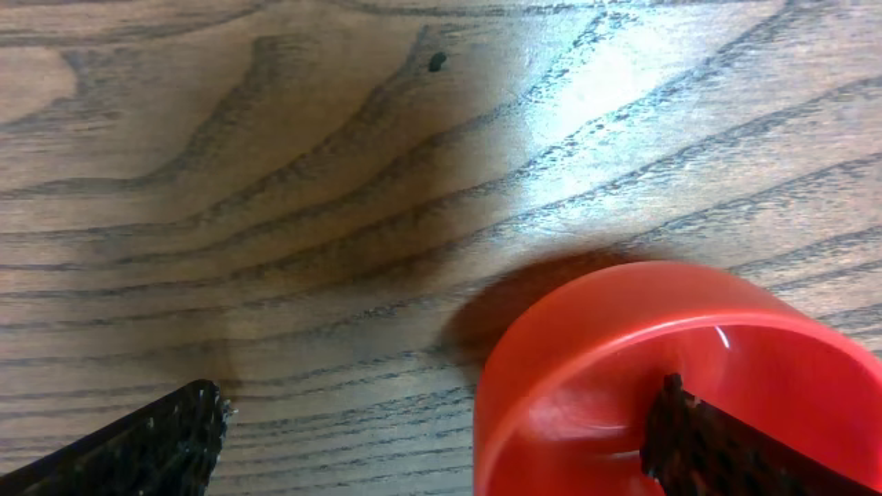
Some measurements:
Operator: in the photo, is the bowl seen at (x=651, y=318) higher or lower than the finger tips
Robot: higher
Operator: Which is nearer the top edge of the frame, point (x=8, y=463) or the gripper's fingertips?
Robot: the gripper's fingertips
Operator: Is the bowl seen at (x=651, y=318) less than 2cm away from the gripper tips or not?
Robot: no
